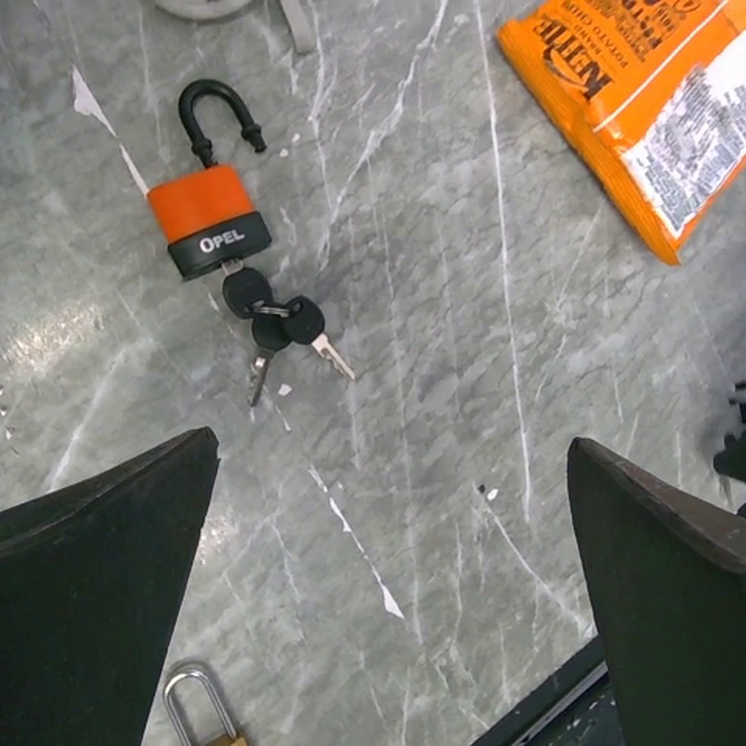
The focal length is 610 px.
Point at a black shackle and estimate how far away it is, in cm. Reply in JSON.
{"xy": [207, 86], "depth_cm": 29.0}
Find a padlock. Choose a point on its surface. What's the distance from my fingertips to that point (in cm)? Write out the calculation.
Where the fingertips would meet: at (390, 449), depth ≈ 14.9 cm
Padlock: at (207, 216), depth ≈ 27.7 cm
Forward = object depth − fingertip depth = 27.7 − 14.9 = 12.8 cm
Right of the fingertips ≈ -8.9 cm
Down from the fingertips ≈ -9.1 cm
Distance = √(forward² + right² + down²) = √(12.8² + (-8.9)² + (-9.1)²) = 18.1 cm
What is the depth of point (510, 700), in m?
0.390
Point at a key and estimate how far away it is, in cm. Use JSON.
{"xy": [303, 327], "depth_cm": 31.2}
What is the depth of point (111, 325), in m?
0.286
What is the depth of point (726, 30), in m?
0.374
